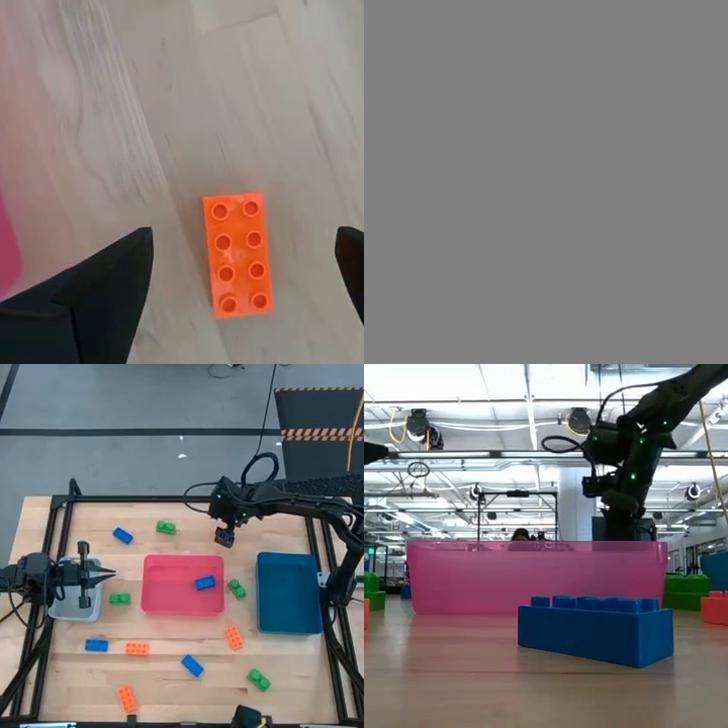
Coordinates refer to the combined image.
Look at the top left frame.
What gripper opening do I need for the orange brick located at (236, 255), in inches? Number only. 1.2
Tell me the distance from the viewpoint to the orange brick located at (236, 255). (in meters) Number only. 0.163
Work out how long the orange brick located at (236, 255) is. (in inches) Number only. 2.4
